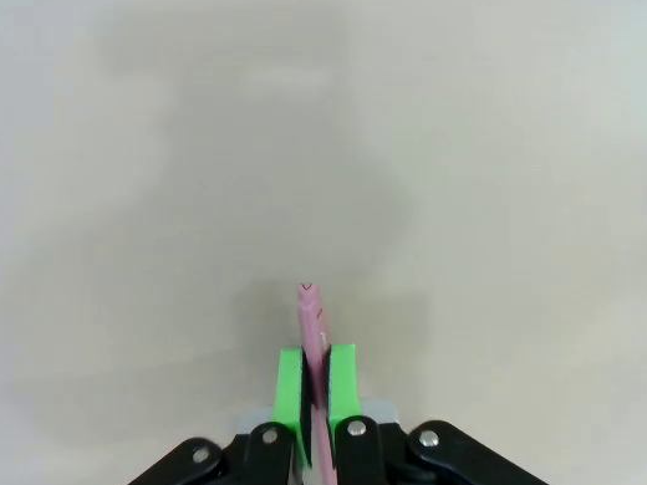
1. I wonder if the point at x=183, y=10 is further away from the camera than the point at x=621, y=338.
No.
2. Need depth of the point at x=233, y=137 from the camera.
About 0.139 m.
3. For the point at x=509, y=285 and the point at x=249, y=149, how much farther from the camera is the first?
About 0.032 m.
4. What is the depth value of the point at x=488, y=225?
About 0.164 m.
